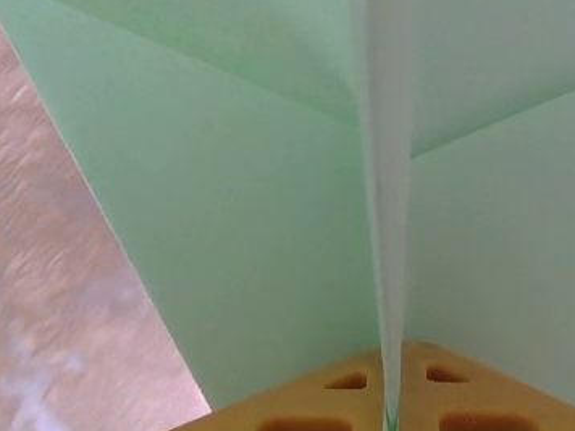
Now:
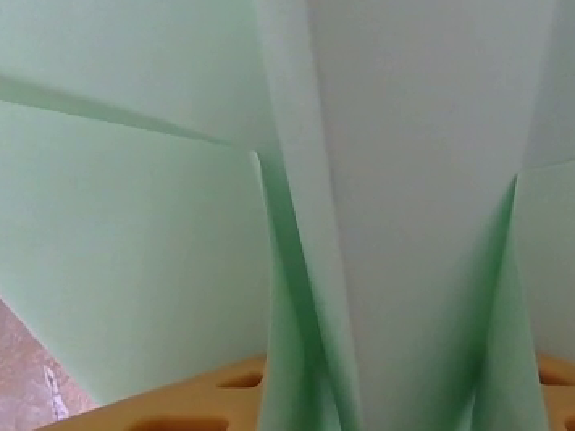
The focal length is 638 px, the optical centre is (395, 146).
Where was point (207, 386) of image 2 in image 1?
on the gripper
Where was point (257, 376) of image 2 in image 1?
on the gripper
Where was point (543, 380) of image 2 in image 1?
on the gripper
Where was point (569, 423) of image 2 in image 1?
on the gripper
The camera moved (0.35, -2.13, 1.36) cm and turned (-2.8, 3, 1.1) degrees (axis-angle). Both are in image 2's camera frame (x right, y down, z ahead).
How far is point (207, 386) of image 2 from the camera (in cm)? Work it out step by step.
Same point in image 1: it moves with the camera, so can't triangulate
Depth ≈ 7.8 cm
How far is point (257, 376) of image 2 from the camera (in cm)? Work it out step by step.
Same point in image 1: it moves with the camera, so can't triangulate
Depth ≈ 8.3 cm
